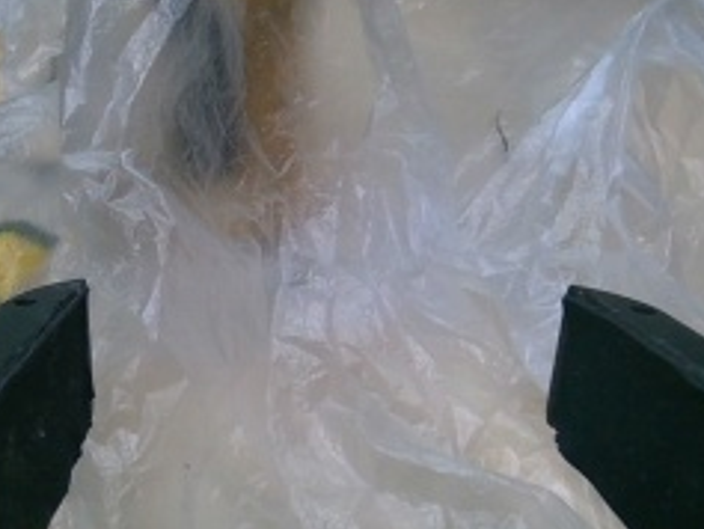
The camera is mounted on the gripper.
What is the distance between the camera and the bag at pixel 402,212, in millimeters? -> 261 mm
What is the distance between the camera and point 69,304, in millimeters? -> 85 mm
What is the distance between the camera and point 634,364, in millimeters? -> 89 mm
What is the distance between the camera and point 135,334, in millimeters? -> 214 mm
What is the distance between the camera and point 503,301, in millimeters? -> 242 mm
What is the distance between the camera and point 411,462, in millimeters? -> 194 mm
